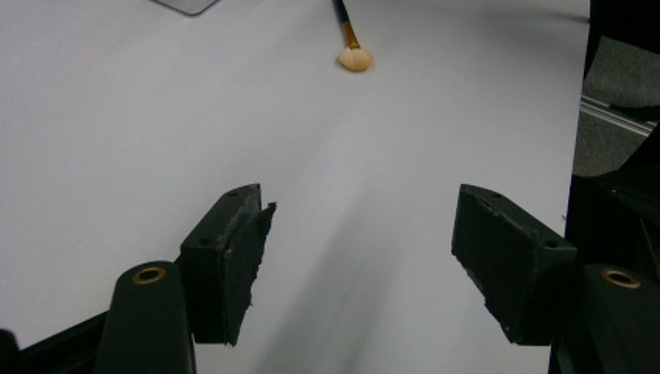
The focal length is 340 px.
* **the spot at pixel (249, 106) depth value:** 23.4 cm.
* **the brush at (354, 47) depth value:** 26.5 cm.
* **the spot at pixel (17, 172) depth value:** 19.5 cm.
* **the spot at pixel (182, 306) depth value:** 5.9 cm.
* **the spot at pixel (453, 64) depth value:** 27.5 cm.
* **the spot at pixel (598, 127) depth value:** 110.6 cm.
